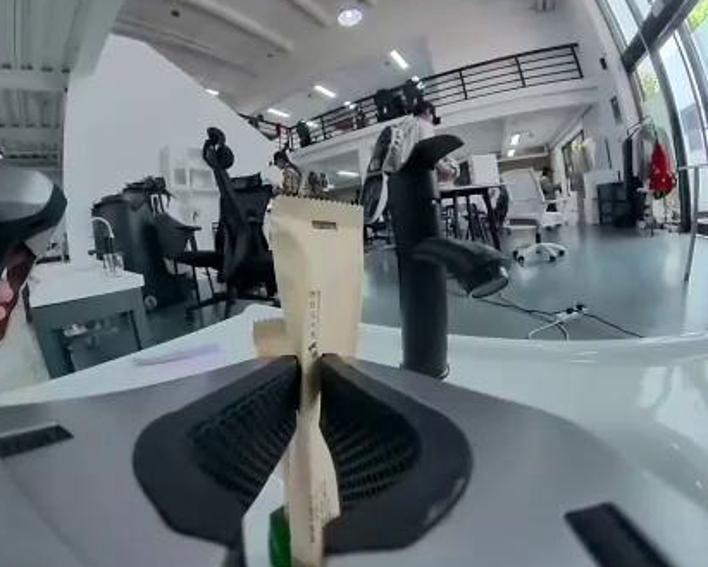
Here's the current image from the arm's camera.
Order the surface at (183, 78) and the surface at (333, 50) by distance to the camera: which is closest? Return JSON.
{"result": "surface at (183, 78)"}
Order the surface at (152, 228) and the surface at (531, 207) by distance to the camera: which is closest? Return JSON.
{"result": "surface at (152, 228)"}
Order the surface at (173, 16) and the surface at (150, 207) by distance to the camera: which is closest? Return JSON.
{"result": "surface at (150, 207)"}
